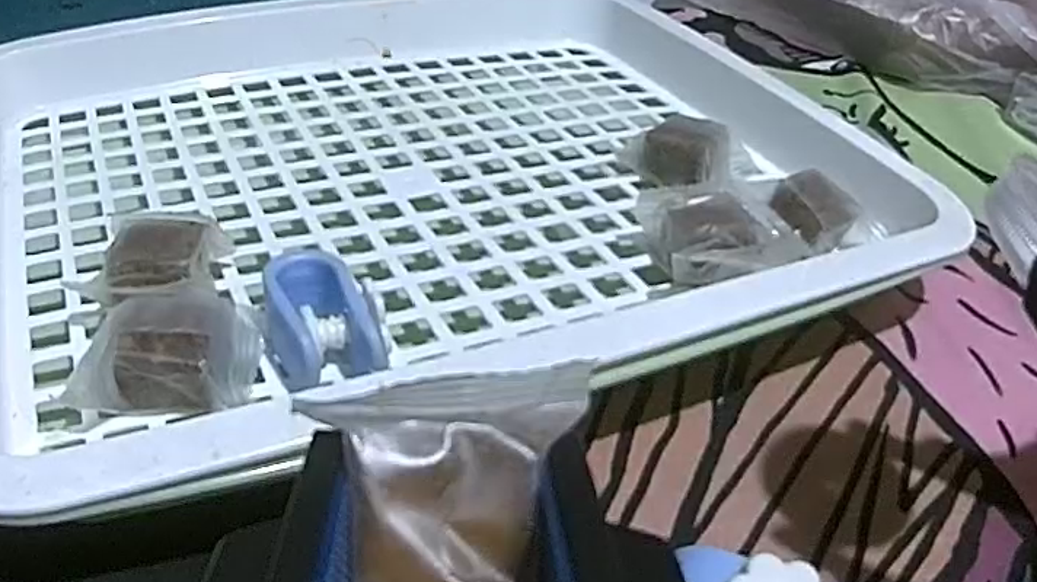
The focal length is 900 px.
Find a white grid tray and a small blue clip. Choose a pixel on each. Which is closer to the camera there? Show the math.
White grid tray: at (437, 138), depth ≈ 34.0 cm
Small blue clip: at (324, 322), depth ≈ 21.6 cm
Depths: 21.6 < 34.0
Closer: small blue clip
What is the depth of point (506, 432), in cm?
11.6
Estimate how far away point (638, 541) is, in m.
0.097
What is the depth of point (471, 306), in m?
0.251
